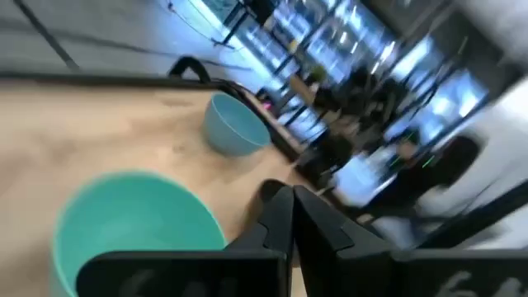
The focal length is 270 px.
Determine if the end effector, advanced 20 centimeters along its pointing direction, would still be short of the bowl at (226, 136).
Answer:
Yes
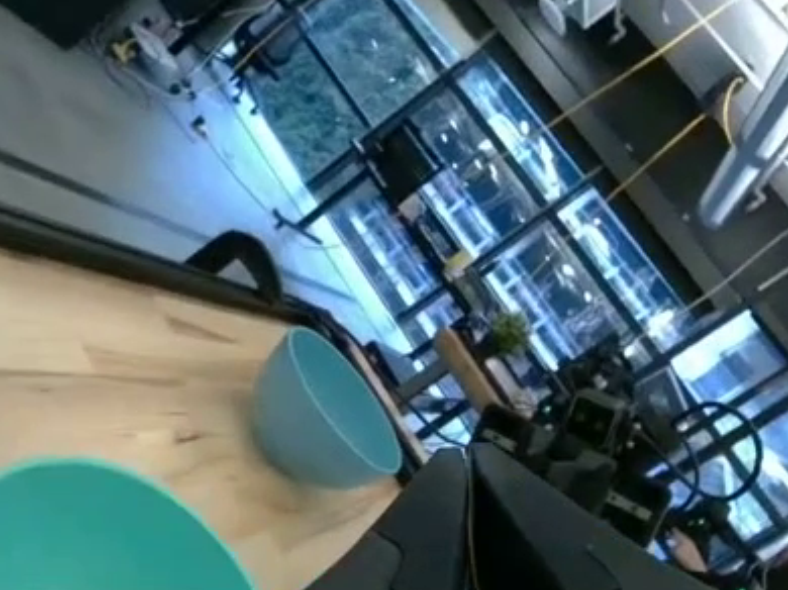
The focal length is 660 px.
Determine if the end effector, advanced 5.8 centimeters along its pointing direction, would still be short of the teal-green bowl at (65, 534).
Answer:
Yes
